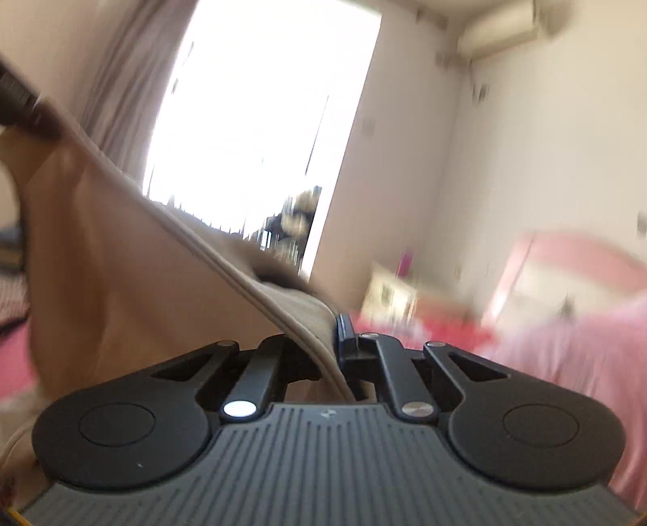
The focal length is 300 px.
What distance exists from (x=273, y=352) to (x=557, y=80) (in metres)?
1.868

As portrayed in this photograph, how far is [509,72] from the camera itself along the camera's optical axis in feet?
4.609

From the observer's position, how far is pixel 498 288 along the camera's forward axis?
1389 mm

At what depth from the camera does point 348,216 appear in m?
1.879

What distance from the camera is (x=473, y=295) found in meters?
1.586

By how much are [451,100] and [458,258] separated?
1174 mm

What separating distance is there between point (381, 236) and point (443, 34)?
1.697 m

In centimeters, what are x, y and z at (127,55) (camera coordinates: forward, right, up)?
(122.2, -126.0, 127.8)

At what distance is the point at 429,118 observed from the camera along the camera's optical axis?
1854mm

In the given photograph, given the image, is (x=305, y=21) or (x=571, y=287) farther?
(x=305, y=21)

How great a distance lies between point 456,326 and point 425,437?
53.54 inches

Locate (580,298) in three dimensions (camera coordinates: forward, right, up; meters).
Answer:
(0.866, 0.980, -0.152)

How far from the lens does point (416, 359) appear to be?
0.276ft

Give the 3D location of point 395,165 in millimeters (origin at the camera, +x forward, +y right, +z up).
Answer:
(1874, 431, 620)

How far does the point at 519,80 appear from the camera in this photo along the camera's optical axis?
4.371ft

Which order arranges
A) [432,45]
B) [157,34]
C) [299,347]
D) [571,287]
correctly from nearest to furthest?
[299,347], [571,287], [157,34], [432,45]

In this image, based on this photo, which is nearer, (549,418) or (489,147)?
(549,418)

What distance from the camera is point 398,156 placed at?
73.46 inches

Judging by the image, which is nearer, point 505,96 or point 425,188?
point 505,96

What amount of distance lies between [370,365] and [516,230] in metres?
1.568

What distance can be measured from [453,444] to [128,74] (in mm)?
2112

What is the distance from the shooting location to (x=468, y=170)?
1.754 meters

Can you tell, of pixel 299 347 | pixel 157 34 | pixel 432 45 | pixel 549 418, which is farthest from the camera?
pixel 432 45
